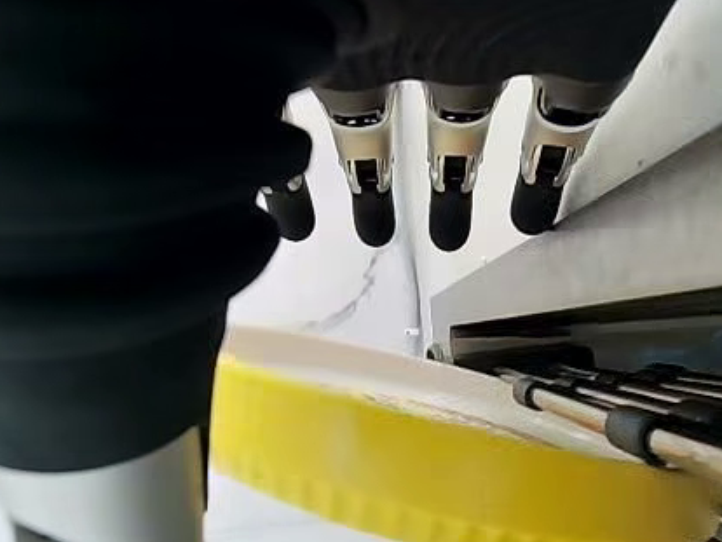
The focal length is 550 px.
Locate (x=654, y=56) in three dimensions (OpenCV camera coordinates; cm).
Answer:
(5.9, -4.3, 11.0)

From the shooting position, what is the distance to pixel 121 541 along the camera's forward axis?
6.8 cm

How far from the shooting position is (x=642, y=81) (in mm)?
115

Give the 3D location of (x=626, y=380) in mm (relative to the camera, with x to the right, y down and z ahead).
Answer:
(79, 33, 156)

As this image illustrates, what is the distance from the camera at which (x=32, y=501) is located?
6.5cm

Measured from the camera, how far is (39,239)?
1.96 inches

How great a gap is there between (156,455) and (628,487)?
0.11m

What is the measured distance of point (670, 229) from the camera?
108 millimetres

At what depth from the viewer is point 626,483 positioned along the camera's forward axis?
0.395 ft

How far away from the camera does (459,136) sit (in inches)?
5.40

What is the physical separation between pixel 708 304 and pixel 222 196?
0.392ft

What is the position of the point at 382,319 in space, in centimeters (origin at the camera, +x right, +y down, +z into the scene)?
(2.2, 4.8, 52.3)

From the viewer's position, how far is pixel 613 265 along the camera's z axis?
0.436ft

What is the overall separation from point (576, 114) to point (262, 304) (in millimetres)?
438

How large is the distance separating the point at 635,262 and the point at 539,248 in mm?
58

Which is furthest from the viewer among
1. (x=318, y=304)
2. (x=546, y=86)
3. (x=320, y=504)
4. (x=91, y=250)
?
(x=318, y=304)

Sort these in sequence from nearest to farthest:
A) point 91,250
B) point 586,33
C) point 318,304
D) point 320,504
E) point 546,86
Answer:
point 91,250
point 586,33
point 546,86
point 320,504
point 318,304

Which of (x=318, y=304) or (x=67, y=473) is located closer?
(x=67, y=473)

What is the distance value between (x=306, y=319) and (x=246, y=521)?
19.2cm

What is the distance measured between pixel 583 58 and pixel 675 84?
3.3cm

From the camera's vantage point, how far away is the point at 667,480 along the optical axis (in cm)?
12.2

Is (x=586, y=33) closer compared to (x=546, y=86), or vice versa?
(x=586, y=33)

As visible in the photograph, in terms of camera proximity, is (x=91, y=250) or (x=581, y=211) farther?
(x=581, y=211)
